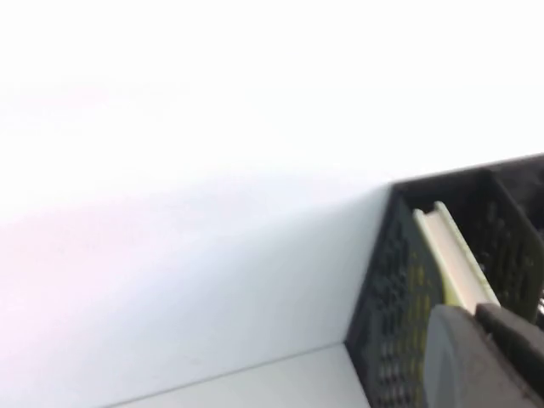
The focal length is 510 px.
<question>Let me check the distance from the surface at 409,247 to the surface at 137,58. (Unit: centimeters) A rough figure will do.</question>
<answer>27cm</answer>
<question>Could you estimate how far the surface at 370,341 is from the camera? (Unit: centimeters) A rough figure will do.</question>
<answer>56cm</answer>
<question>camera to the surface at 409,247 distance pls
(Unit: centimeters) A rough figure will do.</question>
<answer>44cm</answer>
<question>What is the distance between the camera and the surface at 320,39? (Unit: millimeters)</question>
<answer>315mm</answer>
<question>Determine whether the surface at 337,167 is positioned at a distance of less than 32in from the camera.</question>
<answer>yes</answer>
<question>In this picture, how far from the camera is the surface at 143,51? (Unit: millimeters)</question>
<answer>283mm</answer>
